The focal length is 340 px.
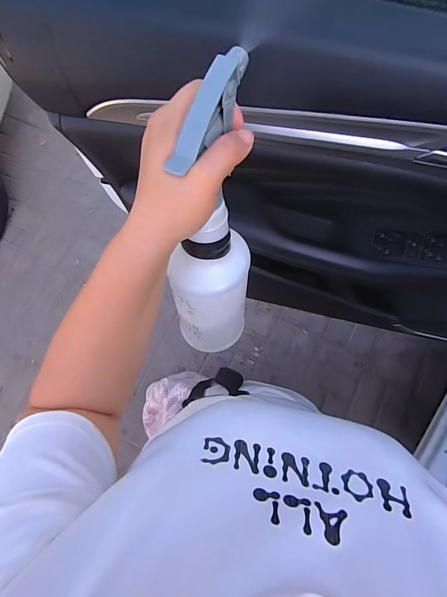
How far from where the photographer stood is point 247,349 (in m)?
1.334

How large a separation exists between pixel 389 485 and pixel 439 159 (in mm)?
341

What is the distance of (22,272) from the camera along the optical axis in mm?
1579

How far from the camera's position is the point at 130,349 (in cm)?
30.2

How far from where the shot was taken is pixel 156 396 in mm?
736

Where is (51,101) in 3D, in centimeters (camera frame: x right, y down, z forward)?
(-19.8, -22.6, 39.3)

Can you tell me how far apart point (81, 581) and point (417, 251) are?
0.541m

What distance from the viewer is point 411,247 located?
20.38 inches

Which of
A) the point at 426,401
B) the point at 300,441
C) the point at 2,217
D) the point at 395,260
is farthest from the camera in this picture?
the point at 2,217

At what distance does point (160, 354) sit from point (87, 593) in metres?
1.237

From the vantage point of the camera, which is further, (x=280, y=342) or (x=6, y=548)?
(x=280, y=342)

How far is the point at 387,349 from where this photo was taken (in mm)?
1318

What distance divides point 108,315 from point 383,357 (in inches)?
50.88

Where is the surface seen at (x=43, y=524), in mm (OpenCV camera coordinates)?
(-101, 126, 191)

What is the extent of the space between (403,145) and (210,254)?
0.248 m

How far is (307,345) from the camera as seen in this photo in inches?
54.32

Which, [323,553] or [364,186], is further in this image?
[364,186]

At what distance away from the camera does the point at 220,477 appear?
0.763ft

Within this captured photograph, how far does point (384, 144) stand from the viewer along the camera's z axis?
0.378m

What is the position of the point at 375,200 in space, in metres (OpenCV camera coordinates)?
(0.240, -0.155, 0.539)

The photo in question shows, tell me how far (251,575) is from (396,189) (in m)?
0.519

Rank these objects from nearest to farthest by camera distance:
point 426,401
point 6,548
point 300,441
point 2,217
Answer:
point 6,548, point 300,441, point 426,401, point 2,217
